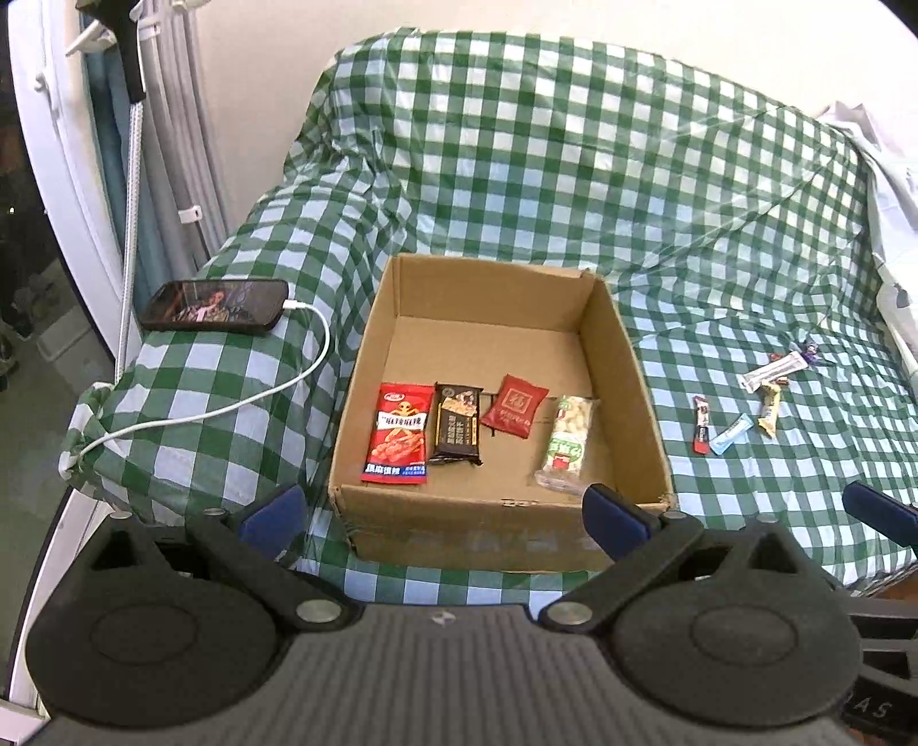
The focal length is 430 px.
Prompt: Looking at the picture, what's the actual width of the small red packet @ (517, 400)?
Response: 4.9 cm

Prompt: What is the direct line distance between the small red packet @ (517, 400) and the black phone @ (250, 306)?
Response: 30.9 cm

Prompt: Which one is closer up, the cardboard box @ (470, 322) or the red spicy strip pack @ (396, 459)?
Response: the red spicy strip pack

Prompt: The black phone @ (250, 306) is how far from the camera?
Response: 38.7 cm

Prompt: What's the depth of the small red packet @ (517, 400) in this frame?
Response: 48.8 cm

